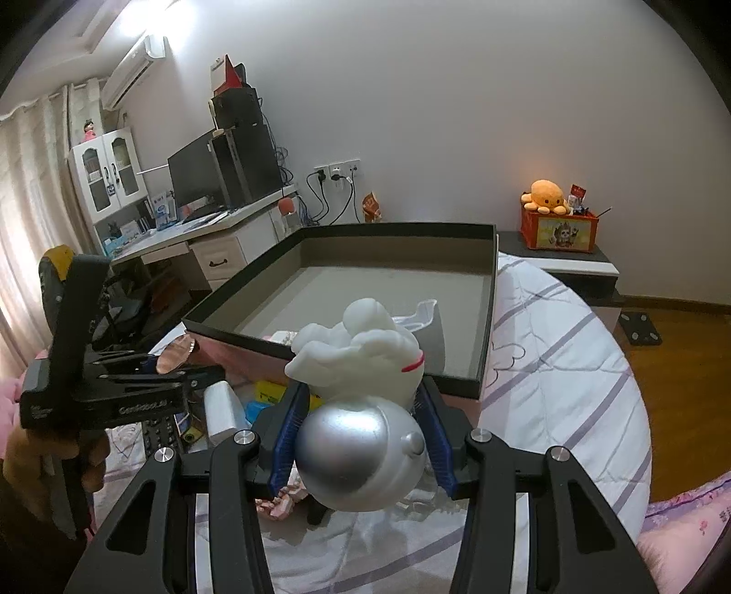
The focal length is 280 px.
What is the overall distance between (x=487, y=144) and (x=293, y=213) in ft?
2.919

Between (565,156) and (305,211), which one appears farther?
(305,211)

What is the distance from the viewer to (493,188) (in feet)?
3.428

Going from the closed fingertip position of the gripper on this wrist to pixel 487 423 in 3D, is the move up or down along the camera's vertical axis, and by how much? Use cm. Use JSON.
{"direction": "down", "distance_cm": 3.5}

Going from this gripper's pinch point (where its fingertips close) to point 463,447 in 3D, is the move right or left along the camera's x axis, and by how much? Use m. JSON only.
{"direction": "right", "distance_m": 0.029}

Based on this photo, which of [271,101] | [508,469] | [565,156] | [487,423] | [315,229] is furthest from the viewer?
[271,101]

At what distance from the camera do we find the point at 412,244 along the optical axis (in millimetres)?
336

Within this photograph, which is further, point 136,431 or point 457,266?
point 457,266

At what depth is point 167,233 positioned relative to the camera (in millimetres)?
1336

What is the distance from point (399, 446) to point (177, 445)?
0.190 m

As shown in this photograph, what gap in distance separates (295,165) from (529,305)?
1355 millimetres

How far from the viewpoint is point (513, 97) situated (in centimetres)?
76.4

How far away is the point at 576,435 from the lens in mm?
127

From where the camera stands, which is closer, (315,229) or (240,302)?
(240,302)

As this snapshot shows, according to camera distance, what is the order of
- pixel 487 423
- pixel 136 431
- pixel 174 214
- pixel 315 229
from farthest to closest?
pixel 174 214 → pixel 315 229 → pixel 136 431 → pixel 487 423

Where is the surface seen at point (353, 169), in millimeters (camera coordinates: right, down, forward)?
(-26, -672, 1200)

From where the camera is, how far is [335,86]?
3.158 ft

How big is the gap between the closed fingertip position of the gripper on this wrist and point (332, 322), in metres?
0.159

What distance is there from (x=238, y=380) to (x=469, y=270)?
27.4cm

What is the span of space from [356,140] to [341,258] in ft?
3.319

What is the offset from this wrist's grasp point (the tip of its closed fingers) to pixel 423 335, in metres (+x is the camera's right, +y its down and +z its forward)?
(0.039, -0.023, 0.043)

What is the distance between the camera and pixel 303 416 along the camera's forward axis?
98mm

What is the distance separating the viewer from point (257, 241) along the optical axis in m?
1.105

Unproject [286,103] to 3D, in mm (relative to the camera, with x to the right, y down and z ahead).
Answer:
(-356, -1020, 1064)

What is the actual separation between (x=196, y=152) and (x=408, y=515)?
1728mm

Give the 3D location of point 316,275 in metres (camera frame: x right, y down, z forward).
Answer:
(-0.058, -0.051, 0.379)

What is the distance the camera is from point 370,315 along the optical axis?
98mm
